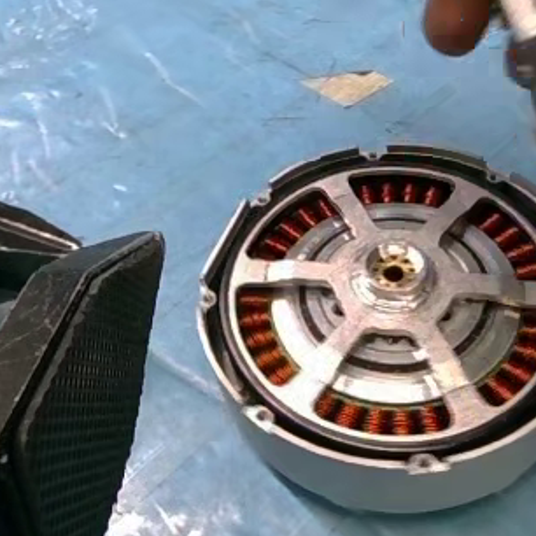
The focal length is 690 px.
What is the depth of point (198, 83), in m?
0.29
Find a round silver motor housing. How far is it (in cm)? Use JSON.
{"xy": [396, 312], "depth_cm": 16.3}
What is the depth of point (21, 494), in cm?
6.1
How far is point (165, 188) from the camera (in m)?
0.25
